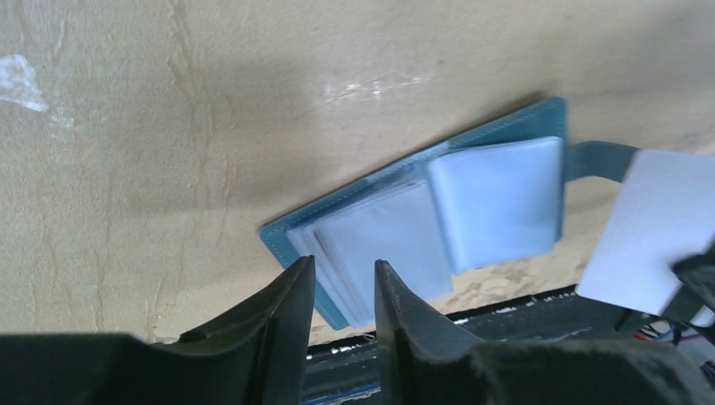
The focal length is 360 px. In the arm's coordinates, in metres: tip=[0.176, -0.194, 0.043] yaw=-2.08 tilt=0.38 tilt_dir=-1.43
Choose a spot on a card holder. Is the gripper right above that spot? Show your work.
Card holder: at (343, 293)
Spot straight below the gripper: (327, 224)
Error right in the picture ≈ 0.007 m
Error up in the picture ≈ -0.052 m
Picture right, in the arm's axes = (cos(yaw), sin(yaw)) = (cos(-2.08), sin(-2.08)) = (-0.487, -0.873)
Picture up, in the arm's axes = (-sin(yaw), cos(yaw)) = (0.873, -0.487)
Move = error right * picture right + error up * picture up = 0.007 * (-0.487, -0.873) + (-0.052) * (0.873, -0.487) = (-0.049, 0.019) m
Target = tip + move = (0.176, -0.194) + (-0.049, 0.019) = (0.127, -0.175) m
Length of the move = sqrt((-0.049)^2 + 0.019^2) = 0.053 m
Lined up (within 0.02 m)? 0.053 >= 0.02, so no
